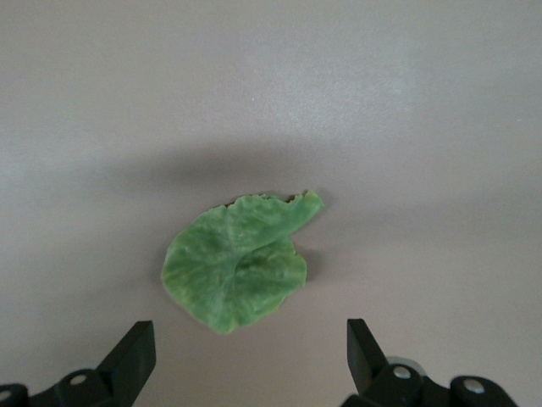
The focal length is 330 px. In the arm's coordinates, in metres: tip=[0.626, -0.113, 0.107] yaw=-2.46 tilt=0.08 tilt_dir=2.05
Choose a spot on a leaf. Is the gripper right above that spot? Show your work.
Leaf: at (232, 266)
Spot straight below the gripper: (260, 251)
Offset right in the picture ~ -0.024 m
Offset up in the picture ~ -0.013 m
Picture right, in the arm's axes = (cos(yaw), sin(yaw)) = (cos(-2.46), sin(-2.46)) = (-0.777, -0.630)
Picture up, in the arm's axes = (-sin(yaw), cos(yaw)) = (0.630, -0.777)
Move = offset right * picture right + offset up * picture up = -0.024 * (-0.777, -0.630) + (-0.013) * (0.630, -0.777) = (0.010, 0.025) m
Target = tip + move = (0.626, -0.113) + (0.010, 0.025) = (0.636, -0.088) m
Length of the move = sqrt(0.010**2 + 0.025**2) = 0.027 m
Lined up (within 0.02 m)? 0.027 >= 0.02, so no
